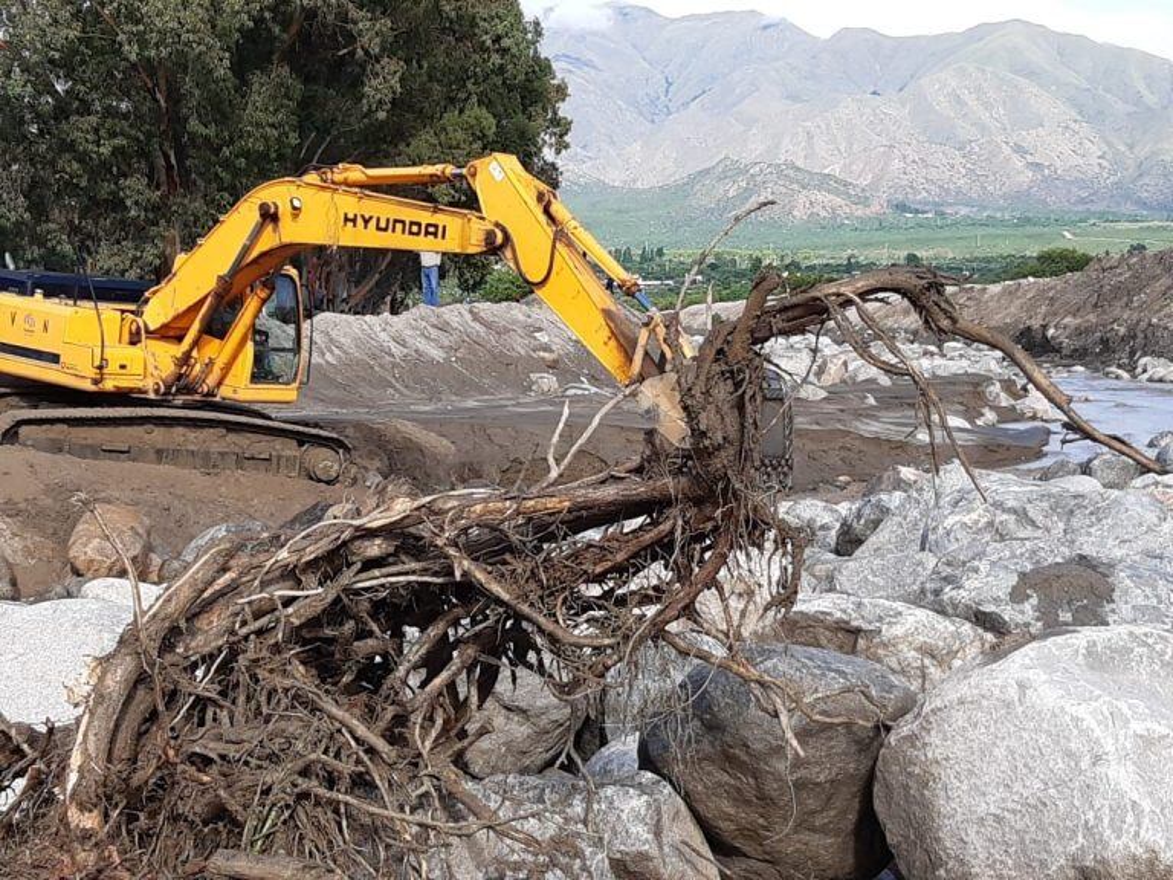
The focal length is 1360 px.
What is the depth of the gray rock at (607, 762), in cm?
592.6
